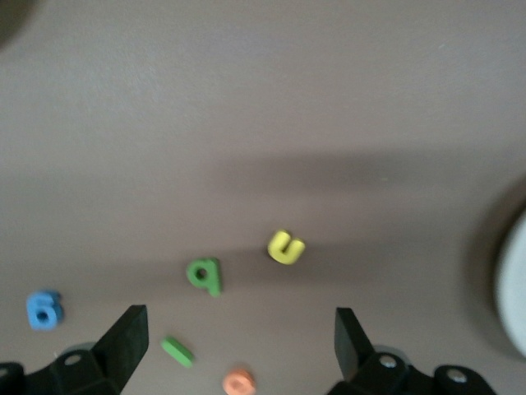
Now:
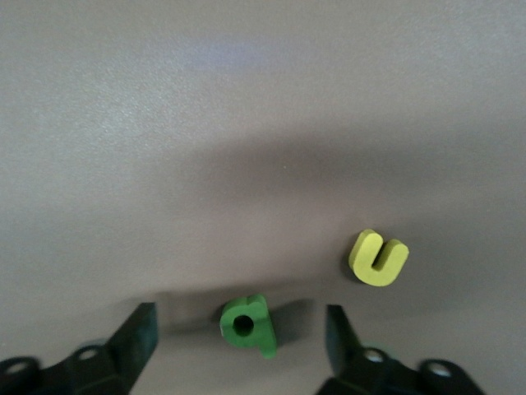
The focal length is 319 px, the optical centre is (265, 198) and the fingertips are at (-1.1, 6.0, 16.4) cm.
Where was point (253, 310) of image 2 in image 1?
[208, 266]
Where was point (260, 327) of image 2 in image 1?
[212, 276]
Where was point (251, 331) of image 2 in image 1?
[205, 278]
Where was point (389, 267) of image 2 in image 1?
[292, 254]
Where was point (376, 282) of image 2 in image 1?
[282, 261]
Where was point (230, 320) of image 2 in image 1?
[194, 269]
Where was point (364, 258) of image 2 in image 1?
[277, 246]
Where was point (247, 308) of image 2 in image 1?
[205, 264]
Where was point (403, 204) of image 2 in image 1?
[305, 218]
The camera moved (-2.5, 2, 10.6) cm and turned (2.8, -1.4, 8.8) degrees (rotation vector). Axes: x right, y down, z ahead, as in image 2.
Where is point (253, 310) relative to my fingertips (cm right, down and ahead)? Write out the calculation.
Match in image 1: (208, 266)
Lens distortion: small
Without the rotation = (208, 266) rotated by (-2.8, 1.4, -8.8) degrees = (228, 290)
Disparity in x = 228 - 253 = -25 px
Pixels from centre = 228 - 265 = -37 px
Depth = (focal length * move right - pixels from centre * move ahead) / disparity = (319 * (-2.5) - (-37) * 10.6) / (-25) = (-797.5 - (-392.2)) / (-25) = -405.3 / (-25) = 16.2 cm
Right of the camera = (x - centre x) * depth / focal length = (253 - 265) * 16.2 / 319 = -0.6 cm
Down from the camera = (y - centre y) * depth / focal length = (310 - 198) * 16.2 / 319 = 5.7 cm
Offset = (right, down, depth) - fingertips = (-0.6, 5.7, 16.2) - (-1.1, 6.0, 16.4) = (0.5, -0.3, -0.2) cm
If I closed now, would that point be between the fingertips? yes
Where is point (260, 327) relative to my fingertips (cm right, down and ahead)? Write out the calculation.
Match in image 1: (212, 276)
Lens distortion: small
Without the rotation = (212, 276) rotated by (-2.8, 1.4, -8.8) degrees = (233, 299)
Disparity in y = 299 - 327 = -28 px
Pixels from centre = 299 - 198 = 101 px
Depth = (focal length * move down - pixels from centre * move ahead) / disparity = (319 * 2 - 101 * 10.6) / (-28) = (638 - 1070.6) / (-28) = -432.6 / (-28) = 15.5 cm
Right of the camera = (x - centre x) * depth / focal length = (260 - 265) * 15.5 / 319 = -0.2 cm
Down from the camera = (y - centre y) * depth / focal length = (327 - 198) * 15.5 / 319 = 6.3 cm
Offset = (right, down, depth) - fingertips = (-0.2, 6.3, 15.5) - (-1.1, 6.0, 16.4) = (0.9, 0.3, -0.9) cm
If I closed now, would that point be between the fingertips? yes
